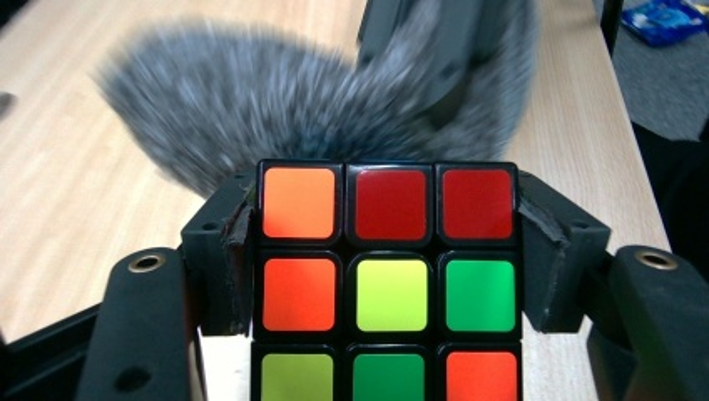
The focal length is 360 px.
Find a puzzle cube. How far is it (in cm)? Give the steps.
Location: (388, 279)
Opposite edges: (255, 280), (521, 282)
Size in the image = √((521 − 255)² + (282 − 280)²) = 266 px
Physical size ≈ 5.1 cm
Distance from the camera = focal length × physical size / size in the image = 360 × 5.1 / 266 = 6.9 cm
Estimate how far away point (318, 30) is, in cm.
30.7
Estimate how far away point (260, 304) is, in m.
0.070
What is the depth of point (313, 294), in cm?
6.9
